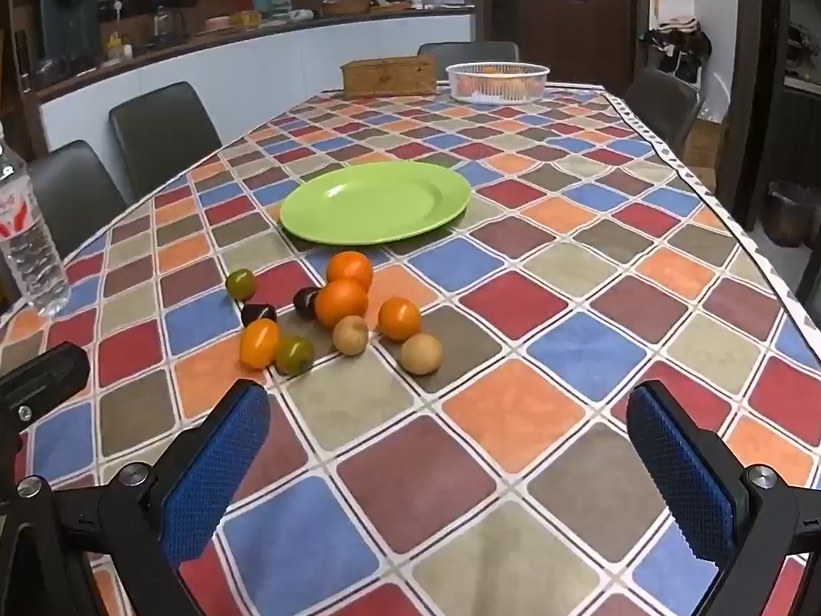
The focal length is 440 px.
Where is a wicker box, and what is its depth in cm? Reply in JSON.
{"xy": [400, 73], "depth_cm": 108.9}
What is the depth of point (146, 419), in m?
0.238
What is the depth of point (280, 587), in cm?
15.4
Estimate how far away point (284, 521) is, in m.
0.188
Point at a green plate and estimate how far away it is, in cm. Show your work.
Pixel: (385, 201)
Opposite edges: (280, 213), (470, 193)
Apparent span = √((470 − 280)² + (213 − 193)²) = 191 px
Physical span ≈ 21.7 cm
Distance = focal length × physical span ÷ apparent span = 440 × 21.7 ÷ 191 = 50.0 cm
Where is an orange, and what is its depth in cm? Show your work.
Pixel: (342, 300)
Opposite edges: (315, 310), (365, 291)
Apparent span = √((365 − 315)² + (310 − 291)²) = 53 px
Physical span ≈ 4.0 cm
Distance = focal length × physical span ÷ apparent span = 440 × 4.0 ÷ 53 = 33.2 cm
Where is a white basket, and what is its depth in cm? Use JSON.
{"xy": [475, 83], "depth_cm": 95.9}
